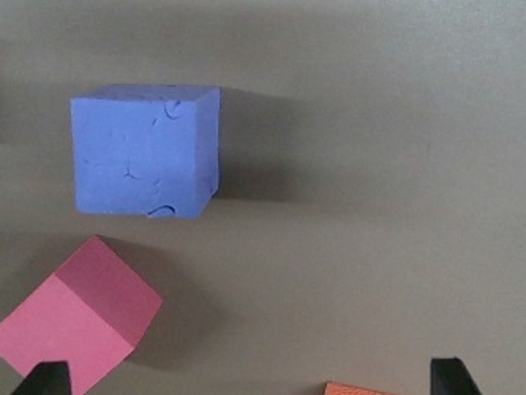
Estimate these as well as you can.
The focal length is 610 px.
Scanning sideways across the image, starting from which edge, right or left, would the red block at column 76, row 318 turn up sooner?
Answer: left
Which way, left or right, should a helper shove the red block at column 76, row 318, as seen by the camera, so the gap between it and the gripper shrinks?
Answer: right
